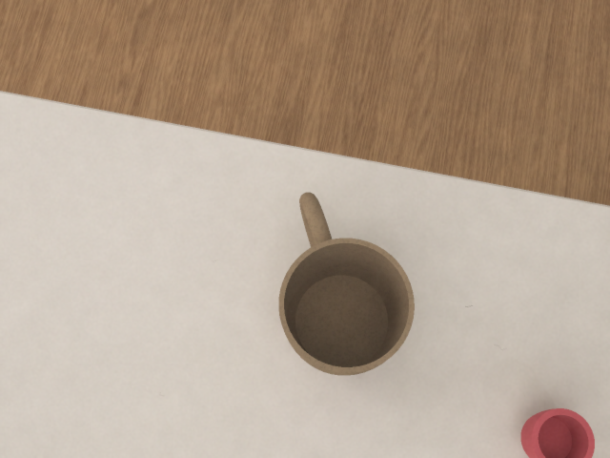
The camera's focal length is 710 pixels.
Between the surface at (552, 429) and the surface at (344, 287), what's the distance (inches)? 5.7 inches
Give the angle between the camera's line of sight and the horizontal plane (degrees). 75 deg
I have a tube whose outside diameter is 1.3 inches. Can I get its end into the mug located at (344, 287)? Yes
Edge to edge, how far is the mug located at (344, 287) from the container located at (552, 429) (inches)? 3.4 inches
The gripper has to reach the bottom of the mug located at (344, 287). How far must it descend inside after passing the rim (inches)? 2.6 inches
